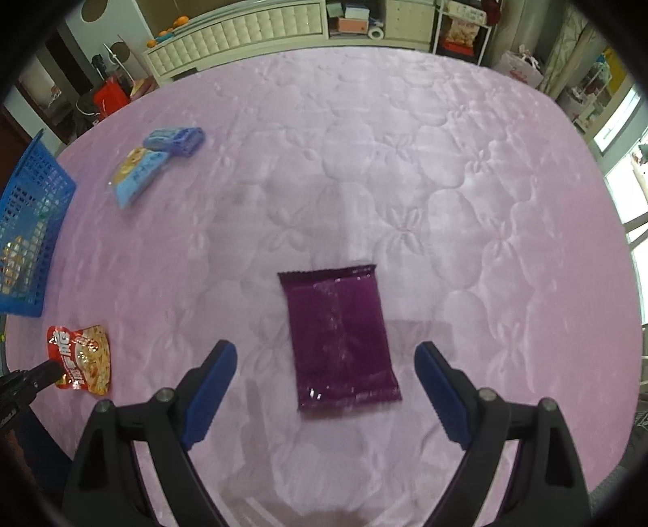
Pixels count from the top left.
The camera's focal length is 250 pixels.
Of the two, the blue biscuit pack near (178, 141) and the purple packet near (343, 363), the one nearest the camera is the purple packet.
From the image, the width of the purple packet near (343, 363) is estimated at 5.1 cm.
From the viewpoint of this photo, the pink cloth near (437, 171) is 16.2 cm away.
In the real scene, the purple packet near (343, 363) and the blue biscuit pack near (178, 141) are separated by 22.9 cm, point to point.
